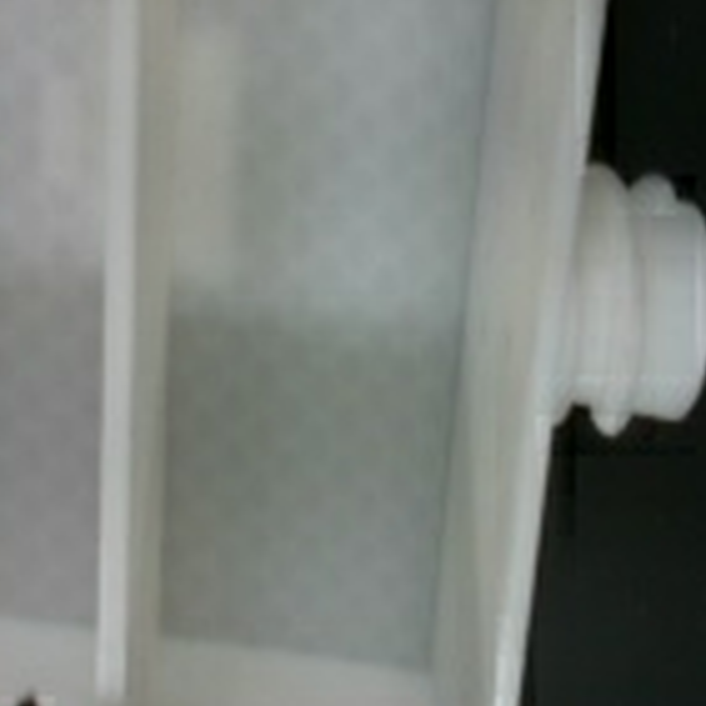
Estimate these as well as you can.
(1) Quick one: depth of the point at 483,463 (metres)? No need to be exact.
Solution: approximately 0.14 m
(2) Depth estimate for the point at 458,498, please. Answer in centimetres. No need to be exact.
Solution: approximately 16 cm
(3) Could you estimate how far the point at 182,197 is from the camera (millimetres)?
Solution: approximately 149 mm
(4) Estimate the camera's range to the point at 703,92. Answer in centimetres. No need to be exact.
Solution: approximately 16 cm
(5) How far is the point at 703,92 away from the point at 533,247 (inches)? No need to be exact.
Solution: approximately 2 in
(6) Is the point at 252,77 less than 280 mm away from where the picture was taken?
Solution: yes
